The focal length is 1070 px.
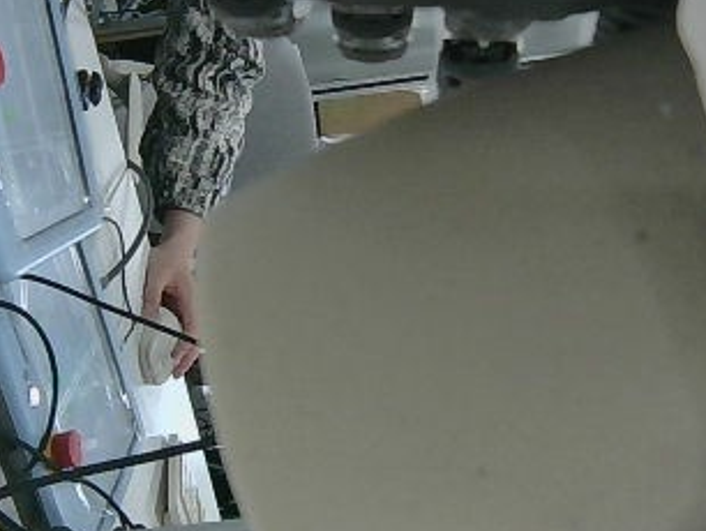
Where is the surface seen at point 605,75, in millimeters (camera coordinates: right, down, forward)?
(28, -21, 117)

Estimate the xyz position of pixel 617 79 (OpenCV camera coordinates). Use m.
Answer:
(0.029, -0.020, 0.116)

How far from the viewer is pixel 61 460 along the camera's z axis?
80.3 centimetres

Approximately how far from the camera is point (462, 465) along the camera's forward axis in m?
0.114

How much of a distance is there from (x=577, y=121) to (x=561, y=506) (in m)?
0.041

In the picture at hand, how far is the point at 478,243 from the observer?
0.370 ft

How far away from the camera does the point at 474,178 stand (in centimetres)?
11.6

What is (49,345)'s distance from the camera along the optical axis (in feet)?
2.642

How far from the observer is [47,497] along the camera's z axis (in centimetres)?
80.0

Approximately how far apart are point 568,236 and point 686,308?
0.54 inches

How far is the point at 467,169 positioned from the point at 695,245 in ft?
0.084

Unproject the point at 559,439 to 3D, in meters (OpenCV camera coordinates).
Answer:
(0.021, 0.018, 0.109)

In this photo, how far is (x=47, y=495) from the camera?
0.799 metres

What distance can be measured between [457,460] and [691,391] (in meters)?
0.025

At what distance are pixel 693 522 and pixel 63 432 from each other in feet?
2.473

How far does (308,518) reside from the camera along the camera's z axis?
124 mm

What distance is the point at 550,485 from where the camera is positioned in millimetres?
111

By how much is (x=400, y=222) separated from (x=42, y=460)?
72.5 centimetres
